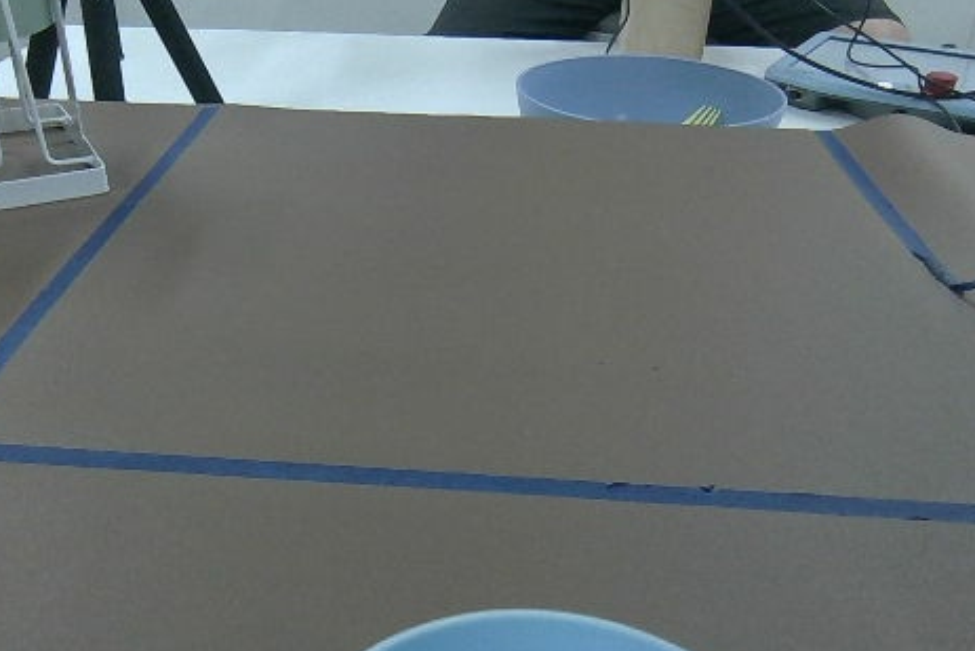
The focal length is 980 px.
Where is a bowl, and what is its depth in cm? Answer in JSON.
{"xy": [594, 87], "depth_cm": 79.4}
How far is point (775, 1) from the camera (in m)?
1.32
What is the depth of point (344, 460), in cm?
33.8
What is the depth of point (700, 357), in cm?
39.9
